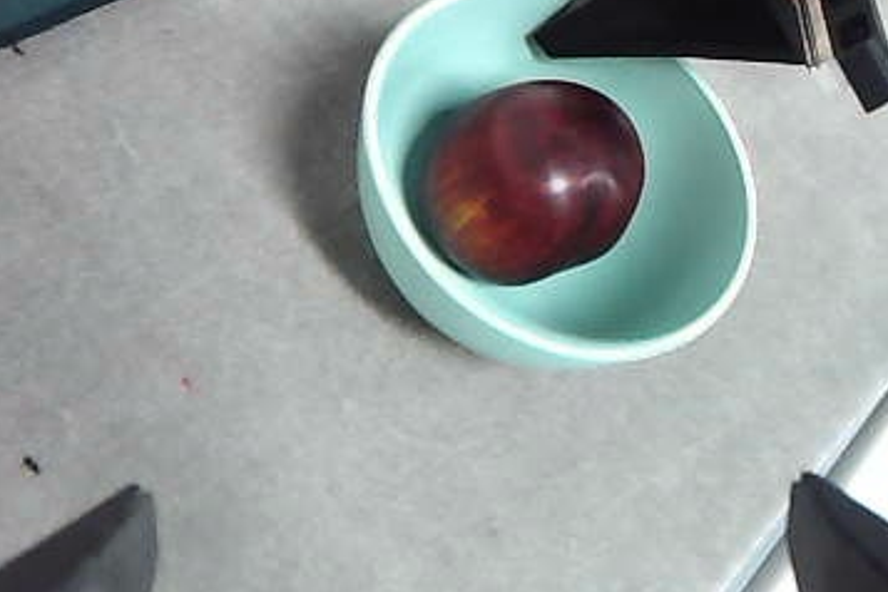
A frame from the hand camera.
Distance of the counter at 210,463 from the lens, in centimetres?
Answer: 29.7 cm
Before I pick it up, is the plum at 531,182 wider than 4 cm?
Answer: yes
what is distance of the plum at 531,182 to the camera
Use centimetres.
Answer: 31.2 cm
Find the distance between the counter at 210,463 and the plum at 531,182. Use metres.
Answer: 0.114 m
